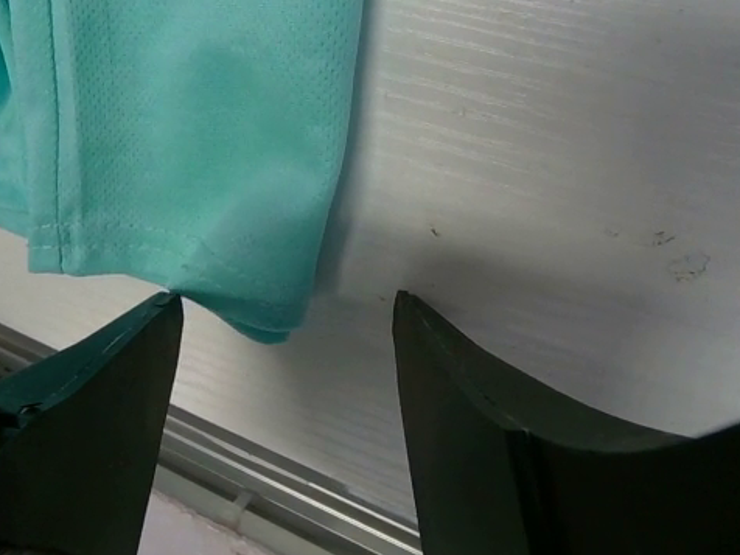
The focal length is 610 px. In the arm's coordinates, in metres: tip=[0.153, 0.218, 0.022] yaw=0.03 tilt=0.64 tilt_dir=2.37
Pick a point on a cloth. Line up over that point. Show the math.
Cloth: pixel (97, 55)
Where the gripper would land: (290, 307)
Offset right in the image ~ -0.053 m
Offset up in the image ~ 0.057 m
Image right, in the arm's axes = (cos(yaw), sin(yaw)) = (cos(0.03), sin(0.03)) = (1.000, 0.030)
Image up, in the arm's axes = (-sin(yaw), cos(yaw)) = (-0.030, 1.000)
Move = offset right * image right + offset up * image up = -0.053 * (1.000, 0.030) + 0.057 * (-0.030, 1.000) = (-0.055, 0.055) m
New position = tip + move = (0.153, 0.218) + (-0.055, 0.055) = (0.098, 0.273) m
Distance to move = sqrt((-0.055)**2 + 0.055**2) = 0.078 m
Already lined up (within 0.02 m)? 0.078 >= 0.02, so no
